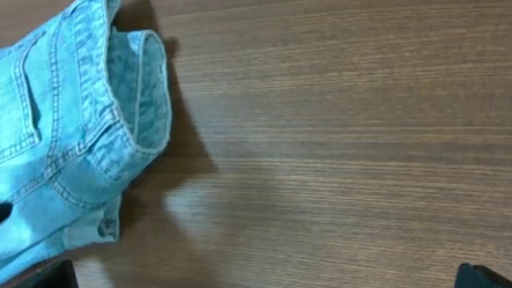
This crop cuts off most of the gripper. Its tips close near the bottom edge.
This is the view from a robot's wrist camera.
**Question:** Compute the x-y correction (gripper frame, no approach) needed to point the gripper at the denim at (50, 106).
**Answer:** 18.4 centimeters to the left, 6.3 centimeters down.

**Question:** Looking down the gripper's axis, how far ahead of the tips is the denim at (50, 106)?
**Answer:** About 25.4 centimeters.

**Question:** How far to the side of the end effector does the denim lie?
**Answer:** 18.4 centimeters to the left.

